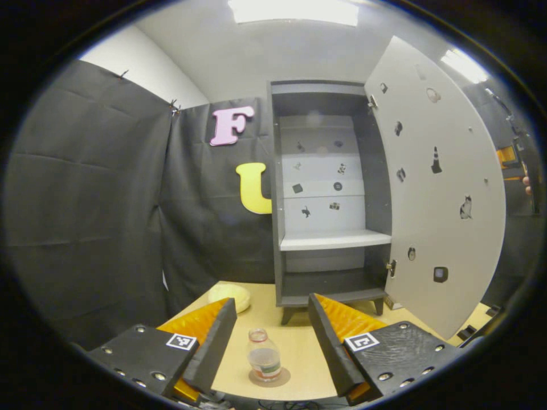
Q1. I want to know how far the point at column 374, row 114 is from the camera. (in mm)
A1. Looks like 498mm.

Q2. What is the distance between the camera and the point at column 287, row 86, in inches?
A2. It's about 21.5in away.

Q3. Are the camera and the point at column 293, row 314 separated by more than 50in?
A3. no

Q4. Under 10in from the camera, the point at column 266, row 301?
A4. no

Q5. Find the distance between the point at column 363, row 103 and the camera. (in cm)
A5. 58.0cm from the camera.

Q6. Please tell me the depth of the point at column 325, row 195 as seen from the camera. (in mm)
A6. It's about 780mm away.

